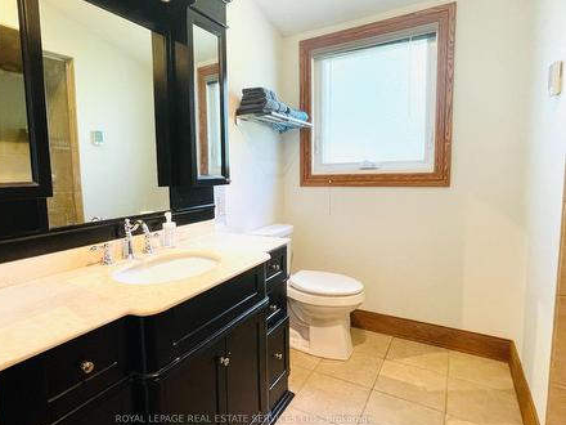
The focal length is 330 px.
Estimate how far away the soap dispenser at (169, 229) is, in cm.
144.9
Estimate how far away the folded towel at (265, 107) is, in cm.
189.7
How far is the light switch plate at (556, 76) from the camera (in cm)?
123.5
